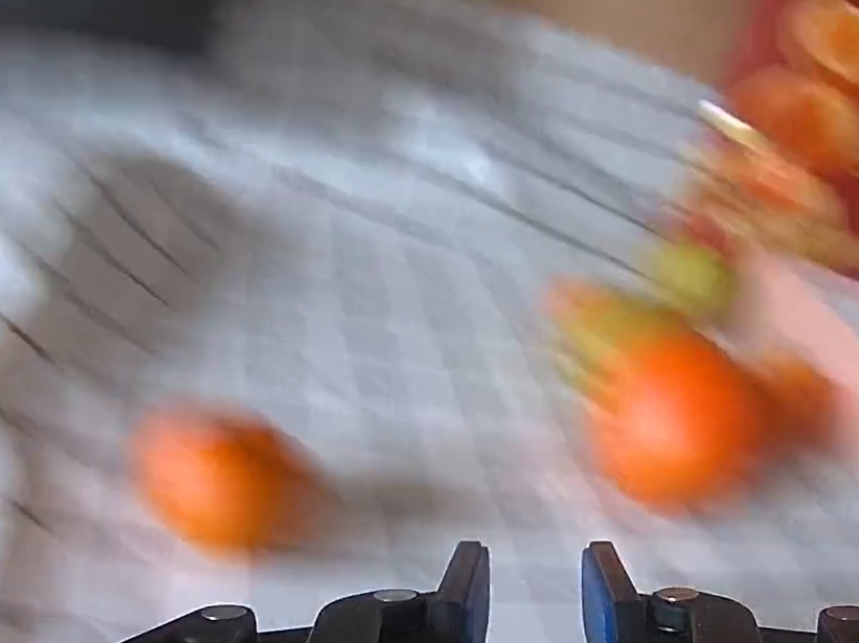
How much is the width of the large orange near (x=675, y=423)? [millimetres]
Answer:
76
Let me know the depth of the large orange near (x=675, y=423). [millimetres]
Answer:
312
